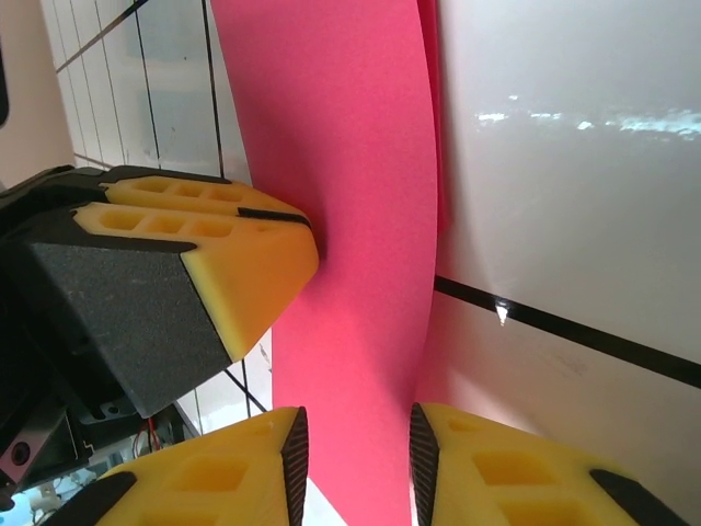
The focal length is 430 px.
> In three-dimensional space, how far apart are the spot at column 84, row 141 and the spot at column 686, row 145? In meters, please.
0.561
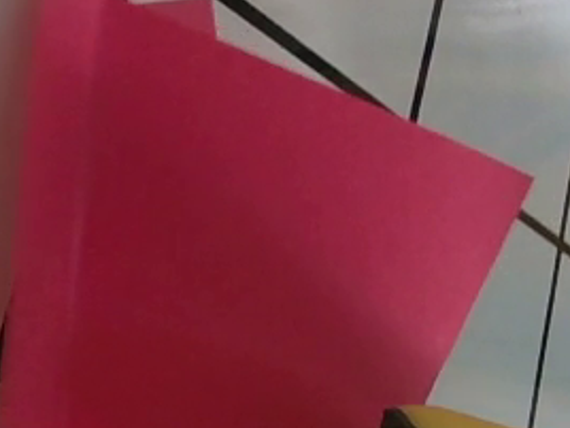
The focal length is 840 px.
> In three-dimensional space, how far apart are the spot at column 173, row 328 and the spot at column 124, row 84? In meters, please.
0.042
